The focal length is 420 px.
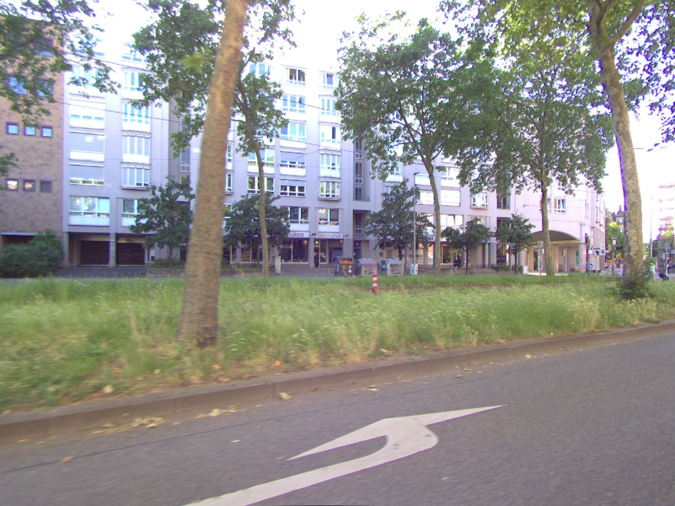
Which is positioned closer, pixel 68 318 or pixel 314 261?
pixel 68 318

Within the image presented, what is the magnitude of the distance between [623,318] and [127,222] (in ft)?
121

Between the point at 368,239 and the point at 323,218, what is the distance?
5.51 metres

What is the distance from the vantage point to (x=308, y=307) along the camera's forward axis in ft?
25.9

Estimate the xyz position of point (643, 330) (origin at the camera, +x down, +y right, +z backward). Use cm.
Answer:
(153, 624, -866)

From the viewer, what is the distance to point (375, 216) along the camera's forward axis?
130 ft

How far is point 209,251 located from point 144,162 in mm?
35404

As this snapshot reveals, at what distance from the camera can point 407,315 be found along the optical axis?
6.92 m

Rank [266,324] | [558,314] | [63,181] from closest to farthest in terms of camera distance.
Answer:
[266,324] → [558,314] → [63,181]

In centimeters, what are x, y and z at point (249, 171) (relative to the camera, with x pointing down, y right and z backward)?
(-754, -853, -3989)

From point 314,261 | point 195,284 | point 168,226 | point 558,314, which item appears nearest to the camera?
point 195,284

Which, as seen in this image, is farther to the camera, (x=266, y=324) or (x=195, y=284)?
(x=266, y=324)

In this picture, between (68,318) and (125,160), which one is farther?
(125,160)

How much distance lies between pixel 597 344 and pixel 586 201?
213ft

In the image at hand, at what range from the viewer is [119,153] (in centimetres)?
3591

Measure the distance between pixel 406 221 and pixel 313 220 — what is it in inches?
372

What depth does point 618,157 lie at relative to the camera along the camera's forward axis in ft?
40.8

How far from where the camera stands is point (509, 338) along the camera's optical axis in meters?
6.84

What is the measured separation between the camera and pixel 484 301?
8.65 m

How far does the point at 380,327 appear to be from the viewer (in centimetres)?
609

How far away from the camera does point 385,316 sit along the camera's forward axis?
21.1 feet

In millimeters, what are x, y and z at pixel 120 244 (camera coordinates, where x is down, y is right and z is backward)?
(-975, -26327, -49736)

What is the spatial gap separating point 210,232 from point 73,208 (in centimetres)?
3617
